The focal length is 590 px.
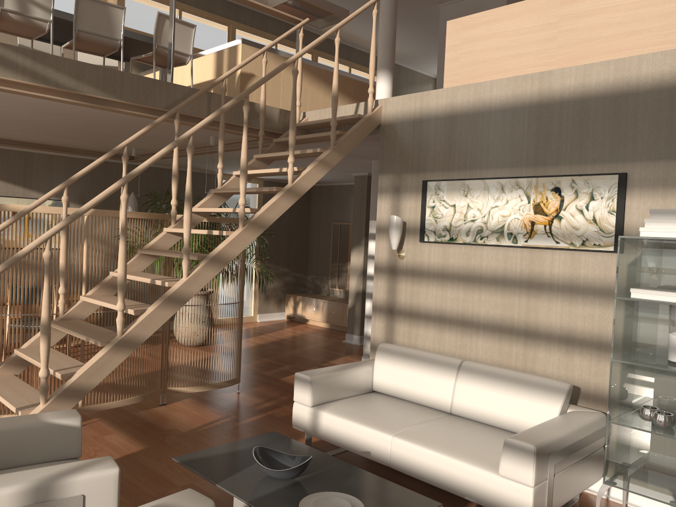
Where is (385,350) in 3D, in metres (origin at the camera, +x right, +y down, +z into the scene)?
(0.35, 0.72, 4.33)

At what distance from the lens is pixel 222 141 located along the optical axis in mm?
4962

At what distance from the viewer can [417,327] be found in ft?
15.3

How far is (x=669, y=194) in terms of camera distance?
11.1 ft

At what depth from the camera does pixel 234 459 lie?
317cm

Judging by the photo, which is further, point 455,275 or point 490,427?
point 455,275

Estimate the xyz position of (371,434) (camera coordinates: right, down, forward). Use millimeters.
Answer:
(205, 1086, 3522)

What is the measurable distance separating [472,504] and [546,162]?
2226mm

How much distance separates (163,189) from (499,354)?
5939 mm

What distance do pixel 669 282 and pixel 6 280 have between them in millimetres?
4222

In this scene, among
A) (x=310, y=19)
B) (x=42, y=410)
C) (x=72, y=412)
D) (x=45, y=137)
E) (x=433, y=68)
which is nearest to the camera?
(x=72, y=412)

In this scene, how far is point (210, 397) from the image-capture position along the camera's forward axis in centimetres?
532

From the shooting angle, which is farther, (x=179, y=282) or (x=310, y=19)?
(x=310, y=19)

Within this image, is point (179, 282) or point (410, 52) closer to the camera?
point (179, 282)

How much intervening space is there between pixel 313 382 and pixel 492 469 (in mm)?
1365

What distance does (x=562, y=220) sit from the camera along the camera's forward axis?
12.6ft

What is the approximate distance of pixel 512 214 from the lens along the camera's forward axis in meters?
4.08

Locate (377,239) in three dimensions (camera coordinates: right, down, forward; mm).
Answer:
(339, -121, 4975)

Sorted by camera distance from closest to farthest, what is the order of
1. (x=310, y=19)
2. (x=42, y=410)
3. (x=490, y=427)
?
(x=42, y=410) < (x=490, y=427) < (x=310, y=19)

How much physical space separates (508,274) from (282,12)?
3269mm

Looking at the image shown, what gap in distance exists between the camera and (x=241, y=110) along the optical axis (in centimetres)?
524

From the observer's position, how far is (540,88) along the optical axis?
396cm

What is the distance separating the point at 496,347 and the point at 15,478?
10.1 feet
